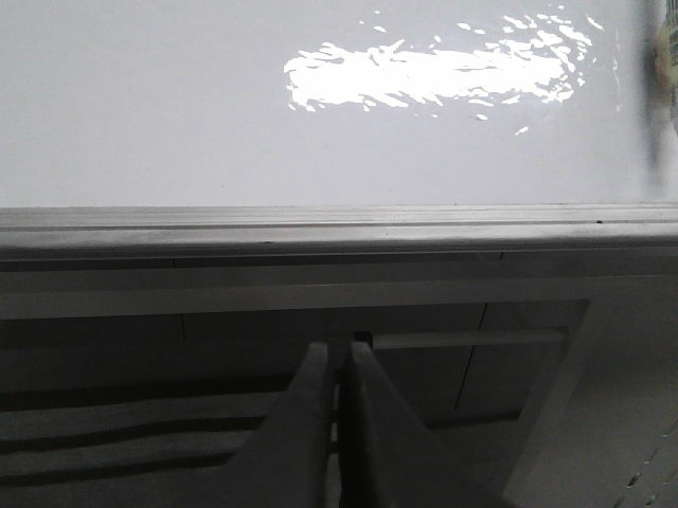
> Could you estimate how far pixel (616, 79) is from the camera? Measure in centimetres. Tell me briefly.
27.5 centimetres, roughly.
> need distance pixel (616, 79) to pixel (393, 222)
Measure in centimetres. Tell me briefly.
approx 14.3 centimetres
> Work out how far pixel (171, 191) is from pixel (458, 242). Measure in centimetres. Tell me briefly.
Straight line: 13.5 centimetres.
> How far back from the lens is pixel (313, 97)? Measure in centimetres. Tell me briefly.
About 25.5 centimetres.
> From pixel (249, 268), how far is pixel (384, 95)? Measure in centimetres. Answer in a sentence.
I'd say 10.7 centimetres.
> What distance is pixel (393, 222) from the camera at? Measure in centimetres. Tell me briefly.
About 24.6 centimetres from the camera.
